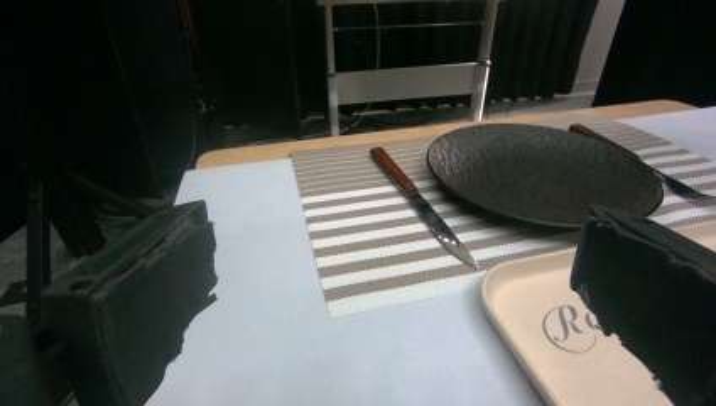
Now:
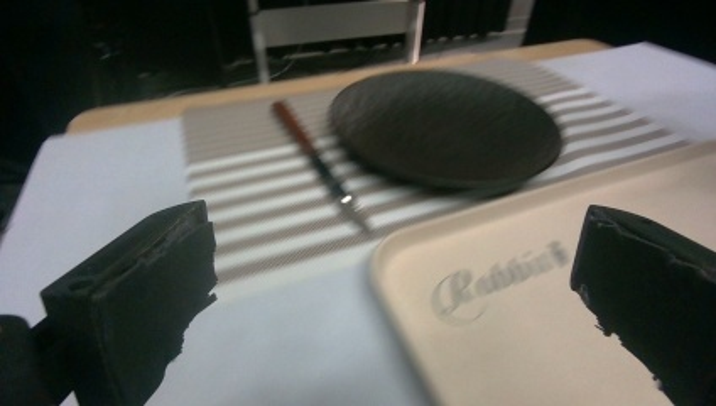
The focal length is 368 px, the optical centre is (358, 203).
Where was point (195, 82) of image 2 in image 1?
[273, 134]
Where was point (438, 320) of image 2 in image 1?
[549, 348]
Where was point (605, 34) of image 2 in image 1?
[686, 96]
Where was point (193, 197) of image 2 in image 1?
[309, 223]
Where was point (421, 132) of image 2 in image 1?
[512, 179]
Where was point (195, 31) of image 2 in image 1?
[278, 90]
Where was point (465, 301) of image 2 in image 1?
[574, 333]
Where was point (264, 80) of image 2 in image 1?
[335, 134]
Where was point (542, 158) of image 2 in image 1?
[642, 206]
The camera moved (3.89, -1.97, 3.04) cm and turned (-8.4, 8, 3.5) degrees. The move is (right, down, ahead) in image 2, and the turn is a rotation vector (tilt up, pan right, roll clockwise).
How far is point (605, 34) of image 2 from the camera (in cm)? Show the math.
Same point in image 1: (686, 96)
Lens distortion: small
With the camera's turn undone = (686, 96) rotated by (8.4, -8, -3.5) degrees = (610, 32)
Parallax in x = 610 − 605 = 5 px, too small to triangulate
Estimated depth ≈ 131.2 cm
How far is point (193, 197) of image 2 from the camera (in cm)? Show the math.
Same point in image 1: (309, 223)
Lens distortion: small
With the camera's turn undone = (309, 223) rotated by (8.4, -8, -3.5) degrees = (255, 173)
Parallax in x = 255 − 193 = 62 px
Pixels from centre = 255 − 358 = -103 px
Depth = (focal length × move right − pixels from centre × move ahead) / parallax = (368 × 3.89 − (-103) × 3.04) / 62 = (1431.52 − (-313.12)) / 62 = 1744.64 / 62 = 28.1 cm
